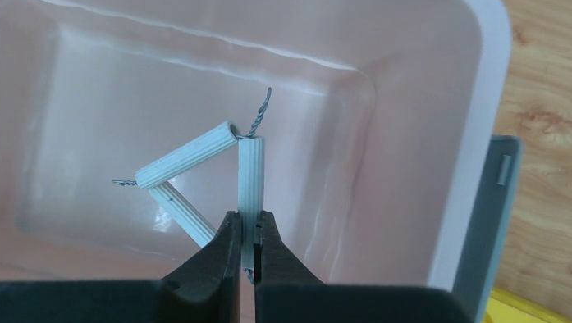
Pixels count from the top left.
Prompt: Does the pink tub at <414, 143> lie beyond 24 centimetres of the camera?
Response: no

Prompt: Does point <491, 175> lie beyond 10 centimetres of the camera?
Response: yes

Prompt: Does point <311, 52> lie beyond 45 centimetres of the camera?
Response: no

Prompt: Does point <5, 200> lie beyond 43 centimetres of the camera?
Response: no

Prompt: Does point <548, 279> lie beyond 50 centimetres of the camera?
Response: no

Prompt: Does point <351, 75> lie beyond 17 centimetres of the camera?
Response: yes

